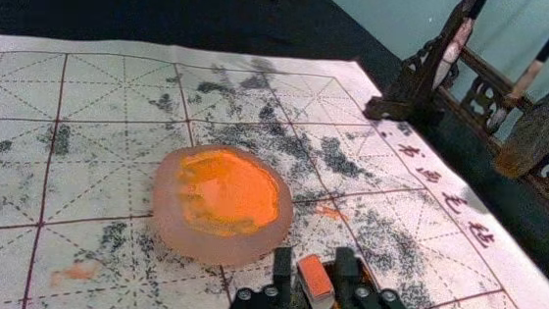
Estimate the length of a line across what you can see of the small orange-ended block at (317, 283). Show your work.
Real span ~ 1.1 cm
Endpoints: (303, 290), (329, 278)
Span in pixels = sqrt((329 - 303)**2 + (290 - 278)**2) = 29 px
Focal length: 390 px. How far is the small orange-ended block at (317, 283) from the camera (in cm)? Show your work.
Depth = focal length * real span / span in pixels = 390 * 1.1 / 29 = 14.8 cm
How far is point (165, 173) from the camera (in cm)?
26.4
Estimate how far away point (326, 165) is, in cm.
34.0
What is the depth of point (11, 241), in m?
0.210
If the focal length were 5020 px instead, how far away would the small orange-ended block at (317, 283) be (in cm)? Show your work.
Depth = focal length * real span / span in pixels = 5020 * 1.1 / 29 = 190.4 cm
